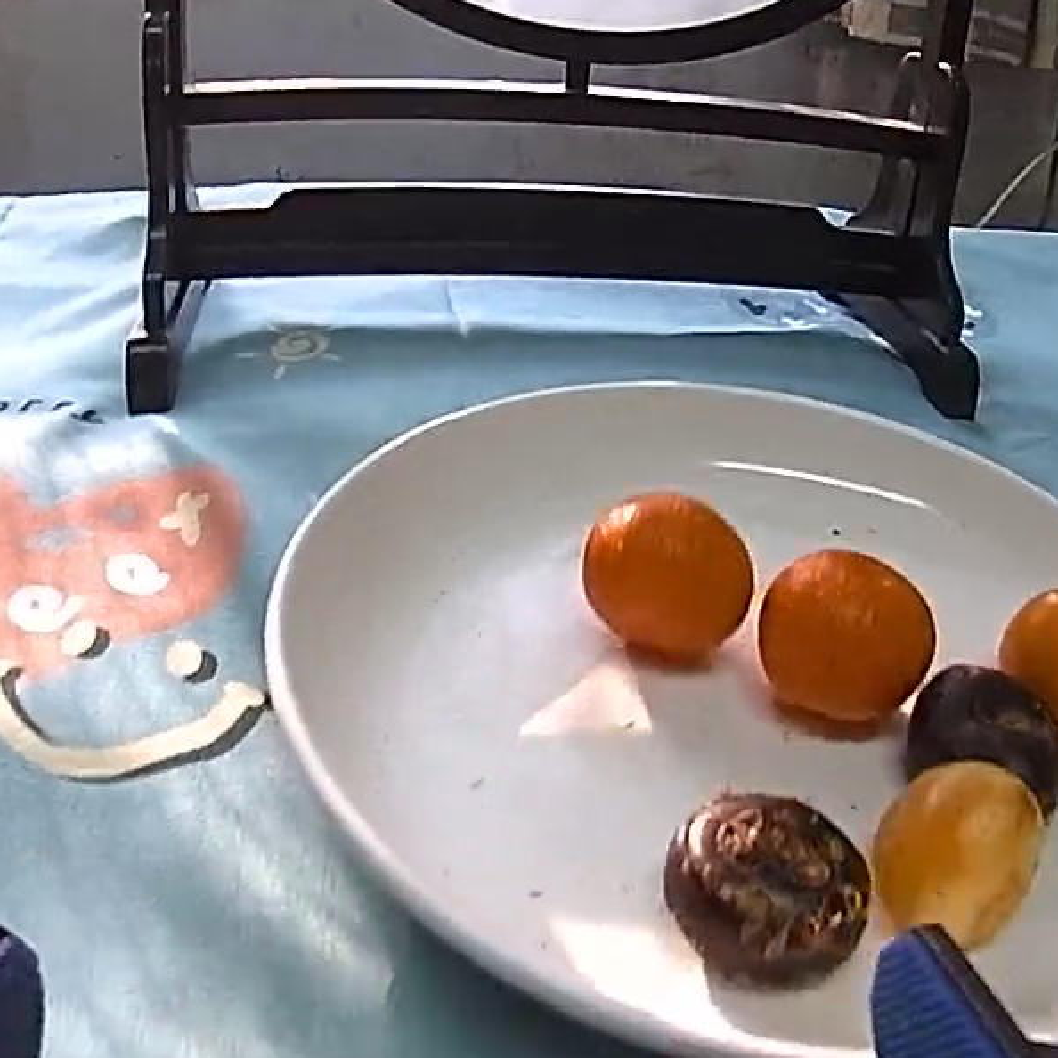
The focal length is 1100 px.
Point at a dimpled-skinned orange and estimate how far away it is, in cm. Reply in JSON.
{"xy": [843, 627], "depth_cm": 25.3}
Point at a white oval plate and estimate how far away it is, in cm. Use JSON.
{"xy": [517, 772], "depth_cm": 25.4}
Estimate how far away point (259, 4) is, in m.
0.917
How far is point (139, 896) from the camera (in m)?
0.224
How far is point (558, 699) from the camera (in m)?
0.275
